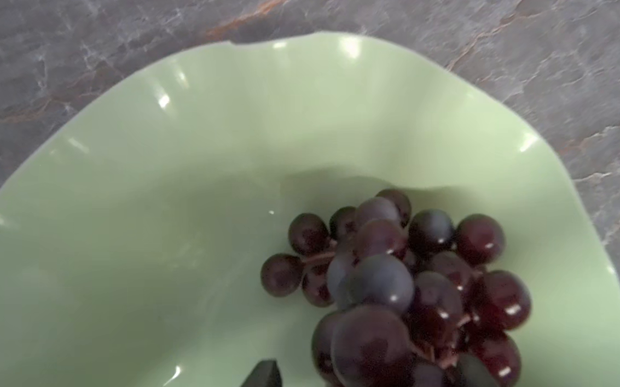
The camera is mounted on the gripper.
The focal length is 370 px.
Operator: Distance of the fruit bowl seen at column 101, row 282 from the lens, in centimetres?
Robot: 15.2
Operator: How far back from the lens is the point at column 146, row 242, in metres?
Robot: 0.161
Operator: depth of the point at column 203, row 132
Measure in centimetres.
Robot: 15.0
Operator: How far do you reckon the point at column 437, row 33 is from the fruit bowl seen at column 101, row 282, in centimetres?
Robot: 20.0
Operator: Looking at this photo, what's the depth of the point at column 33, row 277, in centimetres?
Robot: 13.8
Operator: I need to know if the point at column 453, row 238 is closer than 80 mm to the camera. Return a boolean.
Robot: False
